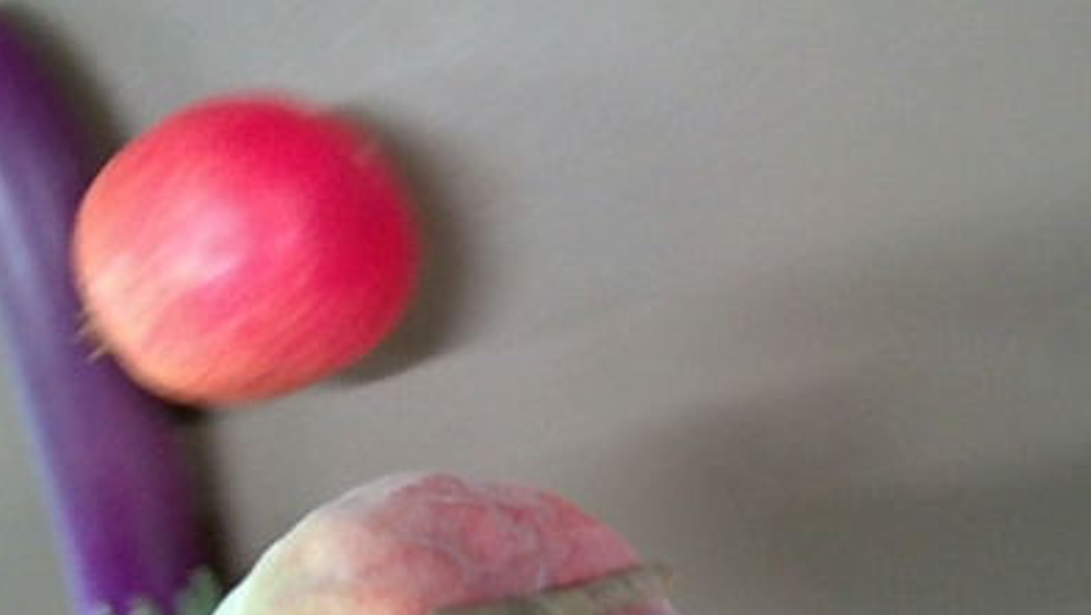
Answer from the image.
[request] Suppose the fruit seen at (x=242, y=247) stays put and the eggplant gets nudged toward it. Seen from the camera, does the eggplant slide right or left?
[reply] Right
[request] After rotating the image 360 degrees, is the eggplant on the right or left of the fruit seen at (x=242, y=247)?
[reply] Left
